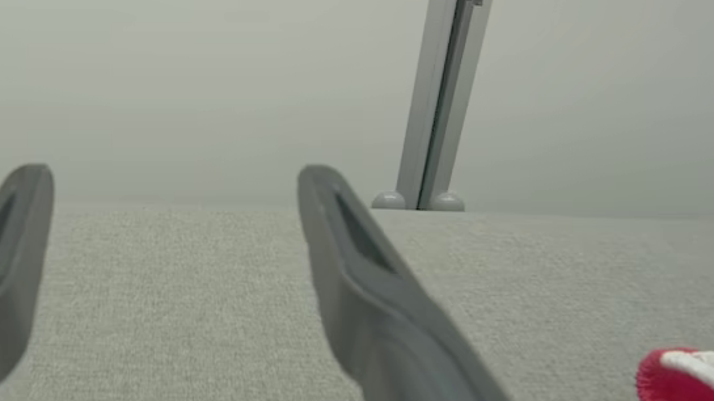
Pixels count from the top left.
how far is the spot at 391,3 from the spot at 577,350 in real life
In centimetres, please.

46.2

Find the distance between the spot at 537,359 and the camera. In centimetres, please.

36.0

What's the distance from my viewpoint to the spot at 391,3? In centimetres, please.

72.3

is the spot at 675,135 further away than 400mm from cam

Yes

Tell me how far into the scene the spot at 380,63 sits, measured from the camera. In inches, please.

29.7

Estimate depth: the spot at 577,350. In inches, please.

14.7

